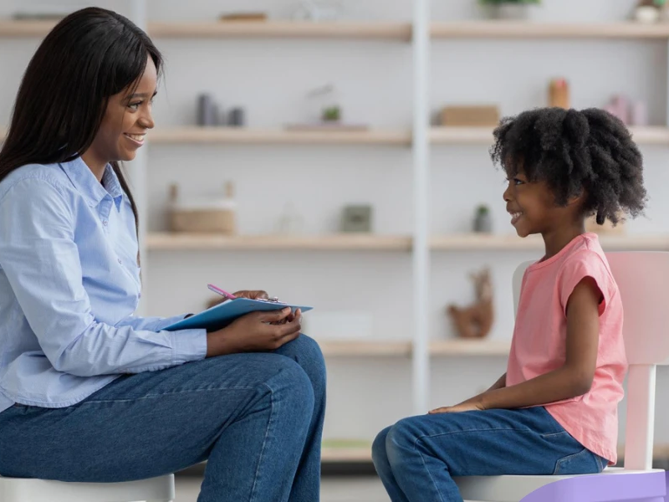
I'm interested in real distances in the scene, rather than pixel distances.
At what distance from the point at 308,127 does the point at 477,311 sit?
959mm

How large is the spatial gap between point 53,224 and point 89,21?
13.9 inches

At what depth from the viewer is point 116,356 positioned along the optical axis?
2.86 meters

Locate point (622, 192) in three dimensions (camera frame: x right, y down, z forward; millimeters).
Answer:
(485, -99, 3461)

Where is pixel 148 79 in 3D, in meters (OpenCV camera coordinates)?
(-0.28, -0.26, 3.16)

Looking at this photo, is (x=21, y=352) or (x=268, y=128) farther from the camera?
(x=268, y=128)

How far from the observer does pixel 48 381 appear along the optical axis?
2.87 metres

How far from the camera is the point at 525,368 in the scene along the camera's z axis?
3.31 metres

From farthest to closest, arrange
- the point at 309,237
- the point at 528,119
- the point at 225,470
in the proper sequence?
the point at 309,237 > the point at 528,119 > the point at 225,470

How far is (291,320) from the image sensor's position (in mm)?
3198

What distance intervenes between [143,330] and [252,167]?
486 cm

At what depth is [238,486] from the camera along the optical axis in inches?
107

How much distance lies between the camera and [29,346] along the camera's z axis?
9.74ft

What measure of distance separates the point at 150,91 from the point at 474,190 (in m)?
4.72

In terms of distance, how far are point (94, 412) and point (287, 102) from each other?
16.6 ft

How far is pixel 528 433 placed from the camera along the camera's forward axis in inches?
122

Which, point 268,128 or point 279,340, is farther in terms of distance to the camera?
point 268,128

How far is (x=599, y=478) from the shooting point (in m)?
3.05

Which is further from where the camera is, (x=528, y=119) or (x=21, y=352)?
(x=528, y=119)

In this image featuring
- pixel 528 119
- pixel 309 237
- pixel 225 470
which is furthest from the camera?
pixel 309 237

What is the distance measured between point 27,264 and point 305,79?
16.6ft

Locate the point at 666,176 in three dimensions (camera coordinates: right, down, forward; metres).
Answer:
(1.26, -0.28, 7.84)

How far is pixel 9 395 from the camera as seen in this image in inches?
114
